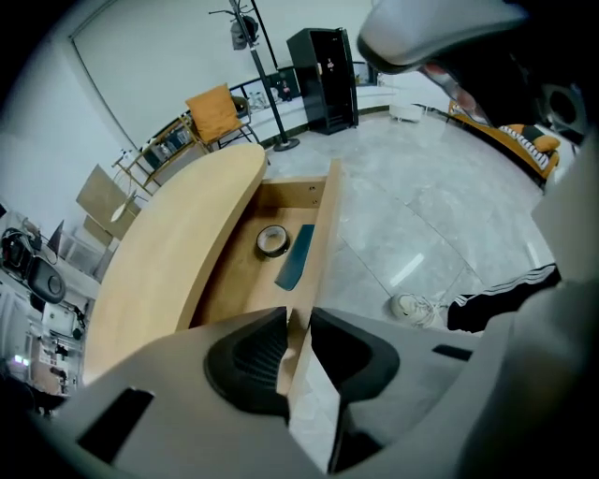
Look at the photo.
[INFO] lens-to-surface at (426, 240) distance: 515 mm
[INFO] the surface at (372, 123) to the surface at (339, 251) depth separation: 725 mm
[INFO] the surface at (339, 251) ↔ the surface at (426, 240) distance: 411 mm
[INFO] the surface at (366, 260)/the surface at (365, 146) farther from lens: the surface at (365, 146)
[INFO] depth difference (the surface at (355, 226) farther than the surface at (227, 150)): 311 mm
